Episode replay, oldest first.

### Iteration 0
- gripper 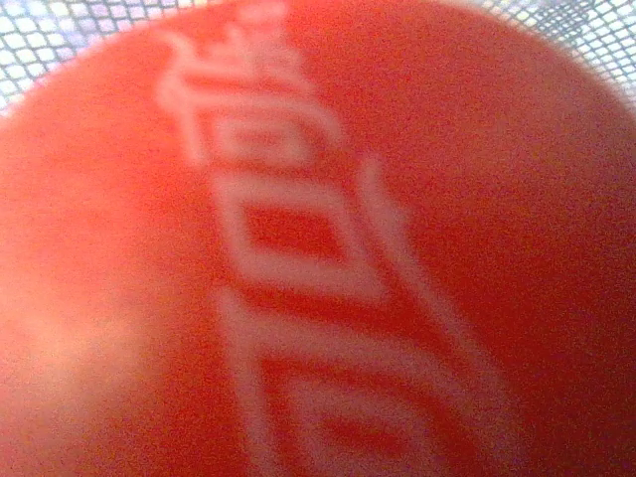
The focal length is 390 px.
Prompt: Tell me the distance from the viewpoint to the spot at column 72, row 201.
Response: about 86mm


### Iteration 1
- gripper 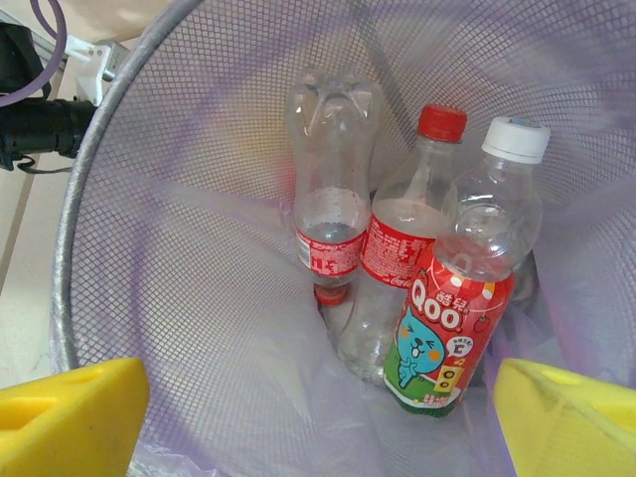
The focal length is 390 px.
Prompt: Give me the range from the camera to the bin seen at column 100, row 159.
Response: about 207mm

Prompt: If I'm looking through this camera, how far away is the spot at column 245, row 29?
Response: about 210mm


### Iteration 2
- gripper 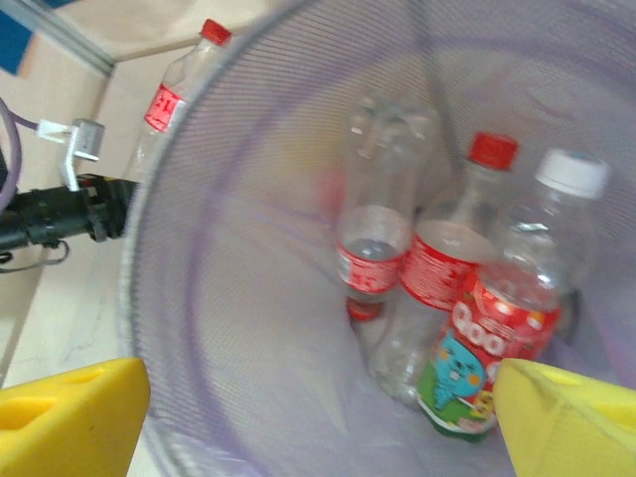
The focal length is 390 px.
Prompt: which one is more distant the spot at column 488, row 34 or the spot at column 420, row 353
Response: the spot at column 420, row 353


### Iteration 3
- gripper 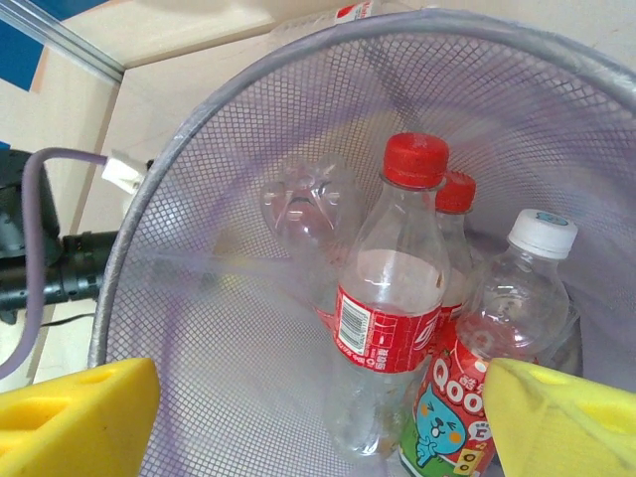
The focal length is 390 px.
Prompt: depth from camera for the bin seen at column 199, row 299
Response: about 253mm

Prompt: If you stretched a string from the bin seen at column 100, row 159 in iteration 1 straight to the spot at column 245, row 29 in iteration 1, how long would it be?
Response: about 105mm

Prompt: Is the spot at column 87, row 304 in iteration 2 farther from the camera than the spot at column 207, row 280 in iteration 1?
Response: yes

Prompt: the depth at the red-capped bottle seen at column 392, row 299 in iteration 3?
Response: about 202mm

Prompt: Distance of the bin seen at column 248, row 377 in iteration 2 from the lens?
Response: about 233mm

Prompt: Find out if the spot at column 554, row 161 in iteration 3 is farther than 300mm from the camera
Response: no

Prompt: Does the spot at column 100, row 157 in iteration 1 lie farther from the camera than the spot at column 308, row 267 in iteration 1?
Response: no

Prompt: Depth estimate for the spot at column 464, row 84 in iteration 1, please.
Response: about 220mm

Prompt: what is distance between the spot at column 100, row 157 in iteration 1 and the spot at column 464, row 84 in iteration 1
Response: about 204mm

